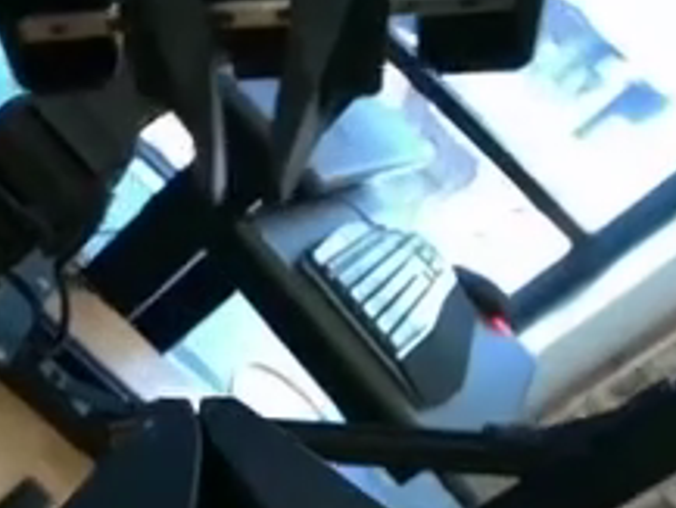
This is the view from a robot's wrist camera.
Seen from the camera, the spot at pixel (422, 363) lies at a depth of 108.8 centimetres.
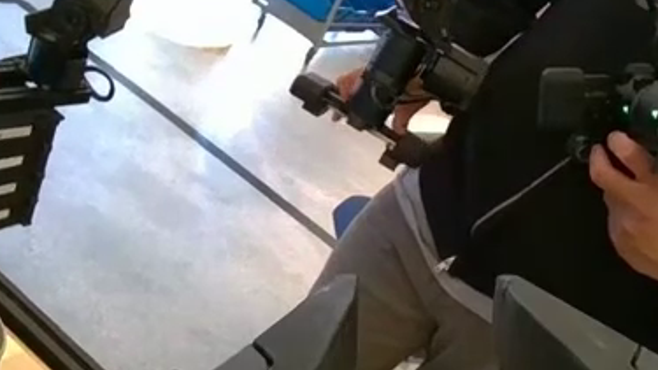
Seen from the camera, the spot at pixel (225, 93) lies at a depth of 318.7 centimetres.
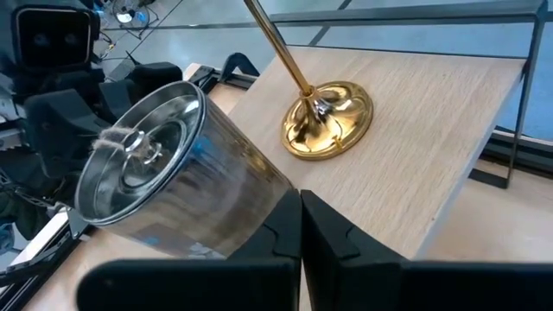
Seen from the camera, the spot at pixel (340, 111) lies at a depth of 17.9 centimetres.
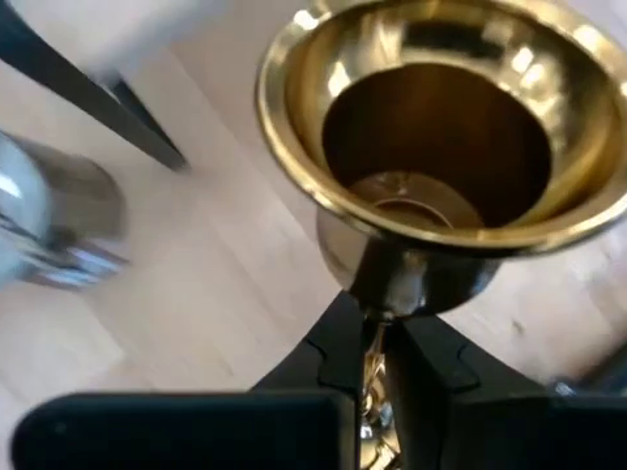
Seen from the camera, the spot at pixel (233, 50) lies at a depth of 28.7 centimetres.
